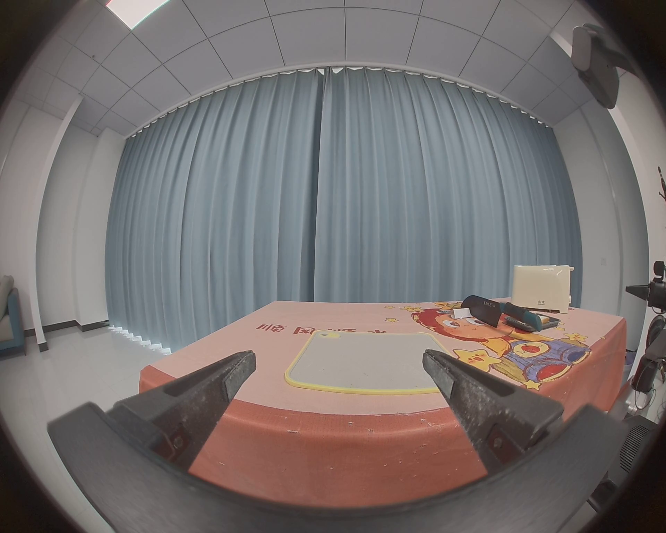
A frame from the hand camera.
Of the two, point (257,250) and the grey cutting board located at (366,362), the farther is point (257,250).
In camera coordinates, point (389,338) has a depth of 0.347 m.
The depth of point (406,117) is 1.180 m.
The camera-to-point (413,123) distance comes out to 1.176 m.
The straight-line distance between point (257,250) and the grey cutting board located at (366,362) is 1.195 m.
